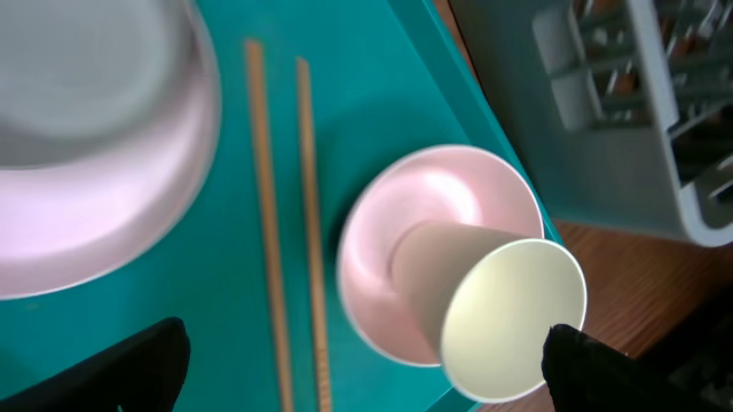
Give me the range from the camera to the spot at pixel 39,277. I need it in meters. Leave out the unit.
0.184
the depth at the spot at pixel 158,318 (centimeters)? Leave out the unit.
21.4
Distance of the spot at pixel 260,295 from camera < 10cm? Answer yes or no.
No.
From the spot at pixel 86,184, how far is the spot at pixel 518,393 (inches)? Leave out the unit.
9.4
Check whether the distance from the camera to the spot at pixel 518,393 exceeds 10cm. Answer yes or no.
Yes.
